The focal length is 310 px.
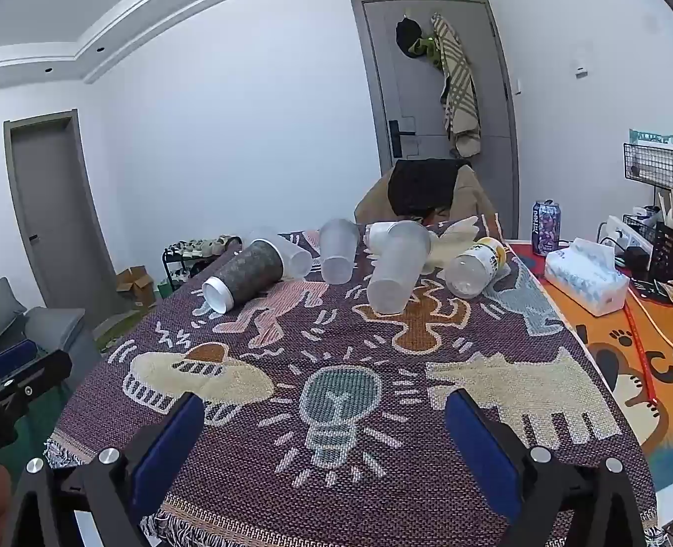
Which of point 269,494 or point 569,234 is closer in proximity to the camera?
point 269,494

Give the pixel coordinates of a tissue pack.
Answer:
(589,275)

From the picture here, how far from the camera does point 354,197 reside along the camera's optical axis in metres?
1.939

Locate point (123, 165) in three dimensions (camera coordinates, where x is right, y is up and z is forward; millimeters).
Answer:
(-1774, 974, 2014)

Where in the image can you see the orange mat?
[671,362]

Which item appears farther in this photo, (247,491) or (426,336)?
(426,336)

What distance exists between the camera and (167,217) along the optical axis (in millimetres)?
2168

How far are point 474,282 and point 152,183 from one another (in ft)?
8.071

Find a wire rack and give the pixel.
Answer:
(668, 169)

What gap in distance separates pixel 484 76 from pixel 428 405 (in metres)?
1.997

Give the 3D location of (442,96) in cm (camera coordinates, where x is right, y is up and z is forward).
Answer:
(64.0, 107.3, 153.0)

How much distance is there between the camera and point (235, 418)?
266 mm

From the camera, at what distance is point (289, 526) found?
0.158 meters

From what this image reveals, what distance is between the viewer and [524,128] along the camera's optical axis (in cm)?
141.1

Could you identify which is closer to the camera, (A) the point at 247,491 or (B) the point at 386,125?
(A) the point at 247,491

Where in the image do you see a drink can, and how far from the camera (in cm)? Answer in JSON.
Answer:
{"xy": [545, 226], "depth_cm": 51.7}

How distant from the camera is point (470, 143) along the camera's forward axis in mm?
1532

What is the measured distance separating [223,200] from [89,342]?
132.1cm

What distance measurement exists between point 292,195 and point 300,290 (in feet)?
5.186

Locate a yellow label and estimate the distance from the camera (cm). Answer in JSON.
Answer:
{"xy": [491, 251], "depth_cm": 43.4}

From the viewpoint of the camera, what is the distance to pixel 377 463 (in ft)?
0.671

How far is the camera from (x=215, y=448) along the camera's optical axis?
0.230 metres
